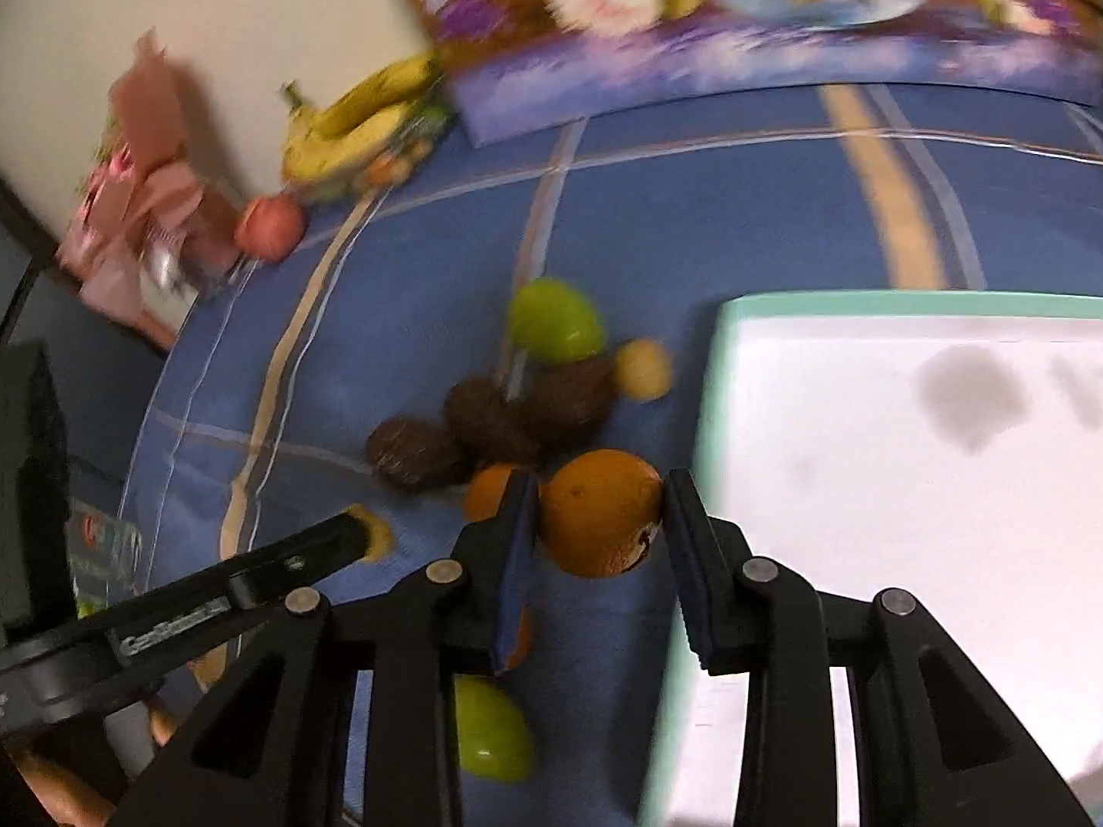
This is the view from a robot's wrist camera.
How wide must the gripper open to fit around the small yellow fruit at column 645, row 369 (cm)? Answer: Somewhere near 2.3 cm.
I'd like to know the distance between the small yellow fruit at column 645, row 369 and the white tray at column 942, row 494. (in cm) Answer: Around 13.3 cm.
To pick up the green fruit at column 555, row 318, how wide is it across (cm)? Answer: The green fruit at column 555, row 318: about 4.4 cm.
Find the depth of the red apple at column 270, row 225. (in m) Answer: Around 0.396 m.
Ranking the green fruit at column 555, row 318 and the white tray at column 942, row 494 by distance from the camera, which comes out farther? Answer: Looks like the green fruit.
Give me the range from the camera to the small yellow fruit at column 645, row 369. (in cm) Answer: Somewhere near 19.2 cm.
